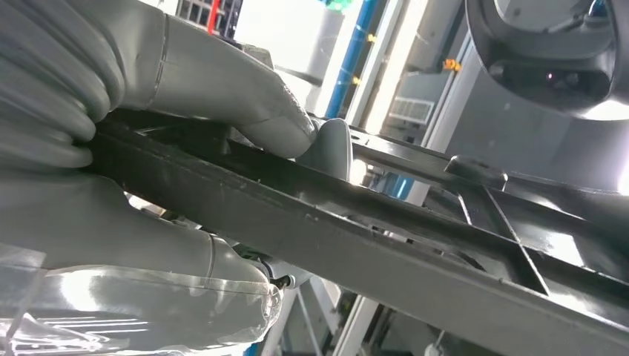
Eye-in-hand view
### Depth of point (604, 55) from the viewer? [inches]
8.6in.

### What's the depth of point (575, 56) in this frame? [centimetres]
23.2cm.

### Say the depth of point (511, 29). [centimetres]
26.6cm.

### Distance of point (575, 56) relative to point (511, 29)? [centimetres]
5.6cm.

